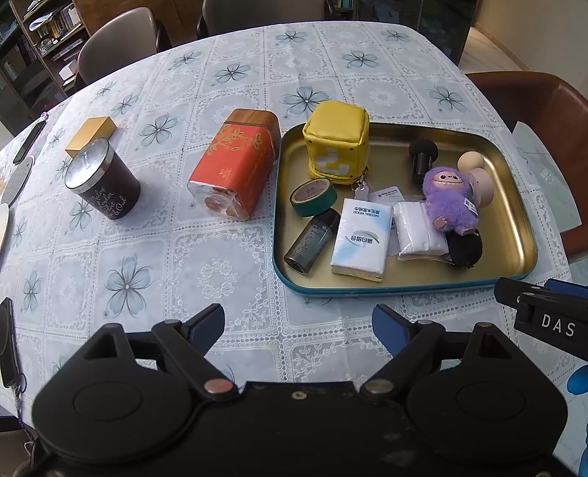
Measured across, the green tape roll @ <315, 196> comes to 4.6 centimeters.
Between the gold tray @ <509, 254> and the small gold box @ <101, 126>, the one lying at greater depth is the small gold box.
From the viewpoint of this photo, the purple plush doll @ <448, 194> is 24.9 centimeters away.
